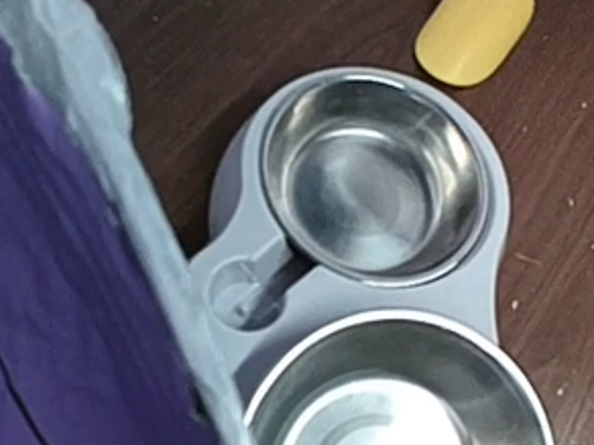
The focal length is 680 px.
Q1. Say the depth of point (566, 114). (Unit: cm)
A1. It's roughly 44.8 cm from the lens.

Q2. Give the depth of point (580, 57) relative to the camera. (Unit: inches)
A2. Close to 19.0 in.

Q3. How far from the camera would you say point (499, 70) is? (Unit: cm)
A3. 45.7 cm.

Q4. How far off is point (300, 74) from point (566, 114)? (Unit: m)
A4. approx 0.186 m

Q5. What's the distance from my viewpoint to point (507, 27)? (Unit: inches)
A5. It's about 17.8 in away.

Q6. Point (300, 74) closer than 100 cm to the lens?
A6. Yep

